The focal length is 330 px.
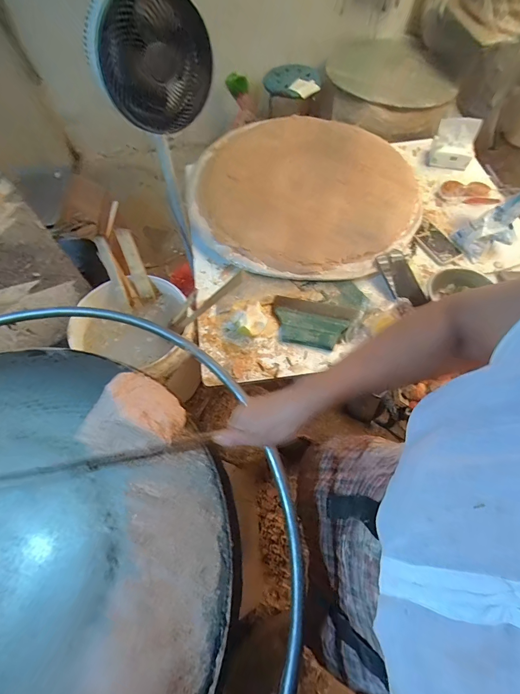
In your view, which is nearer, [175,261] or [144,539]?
[144,539]

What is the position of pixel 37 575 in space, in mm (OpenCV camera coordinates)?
(-274, 281, 408)

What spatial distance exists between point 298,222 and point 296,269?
13.9 centimetres

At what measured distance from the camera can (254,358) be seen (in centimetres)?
76.5

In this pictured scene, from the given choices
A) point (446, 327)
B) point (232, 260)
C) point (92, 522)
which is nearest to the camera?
point (446, 327)

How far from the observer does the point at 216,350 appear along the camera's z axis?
77.1 cm

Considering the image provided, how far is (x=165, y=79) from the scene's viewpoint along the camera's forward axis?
32.69 inches

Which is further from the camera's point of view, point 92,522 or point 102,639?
point 92,522

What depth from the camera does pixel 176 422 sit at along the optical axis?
471 mm

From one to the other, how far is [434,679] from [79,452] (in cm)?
45.8

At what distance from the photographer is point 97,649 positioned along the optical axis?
0.376m

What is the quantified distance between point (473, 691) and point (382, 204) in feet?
3.174

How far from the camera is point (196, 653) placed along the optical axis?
38.1 centimetres

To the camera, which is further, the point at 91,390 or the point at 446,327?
the point at 91,390

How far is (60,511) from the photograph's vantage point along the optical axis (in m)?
0.443

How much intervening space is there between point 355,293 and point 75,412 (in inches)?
25.77

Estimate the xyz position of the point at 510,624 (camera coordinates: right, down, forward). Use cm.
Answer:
(13.9, 15.4, 18.5)

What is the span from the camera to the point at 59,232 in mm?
1088

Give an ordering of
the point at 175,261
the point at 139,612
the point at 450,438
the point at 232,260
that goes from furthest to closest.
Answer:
the point at 175,261, the point at 232,260, the point at 139,612, the point at 450,438

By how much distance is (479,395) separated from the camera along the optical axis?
0.264 metres

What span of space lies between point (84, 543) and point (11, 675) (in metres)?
0.132

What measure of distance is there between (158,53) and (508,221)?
0.963m

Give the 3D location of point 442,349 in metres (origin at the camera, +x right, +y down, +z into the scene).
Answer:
(0.202, 0.003, 0.366)
